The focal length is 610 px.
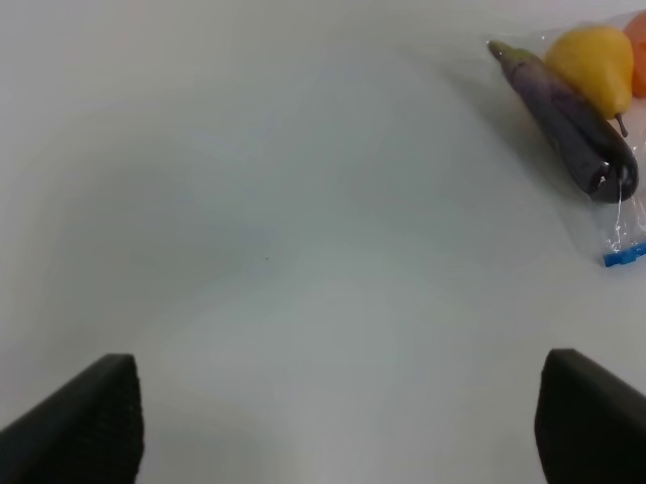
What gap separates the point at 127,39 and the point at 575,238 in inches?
13.98

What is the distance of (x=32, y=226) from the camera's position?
0.383m

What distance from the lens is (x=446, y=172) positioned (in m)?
0.426

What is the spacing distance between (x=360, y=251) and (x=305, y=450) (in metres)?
0.127

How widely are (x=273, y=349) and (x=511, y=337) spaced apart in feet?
0.467

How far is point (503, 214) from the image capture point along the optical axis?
413 mm

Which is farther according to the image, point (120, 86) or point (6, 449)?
point (120, 86)

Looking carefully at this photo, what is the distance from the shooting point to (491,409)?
346 mm

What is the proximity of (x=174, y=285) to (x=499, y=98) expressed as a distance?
10.87 inches

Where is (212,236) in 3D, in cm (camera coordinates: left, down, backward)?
(7.4, -0.6, -38.9)

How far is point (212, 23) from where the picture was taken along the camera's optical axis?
0.483 m

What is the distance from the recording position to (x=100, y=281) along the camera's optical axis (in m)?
0.369

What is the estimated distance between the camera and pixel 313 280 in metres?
0.379

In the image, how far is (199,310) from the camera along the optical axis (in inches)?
14.35

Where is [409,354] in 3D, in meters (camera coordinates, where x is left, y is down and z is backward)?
(-0.047, 0.064, -0.359)

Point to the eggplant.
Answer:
(564, 127)

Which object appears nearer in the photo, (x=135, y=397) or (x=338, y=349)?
(x=135, y=397)
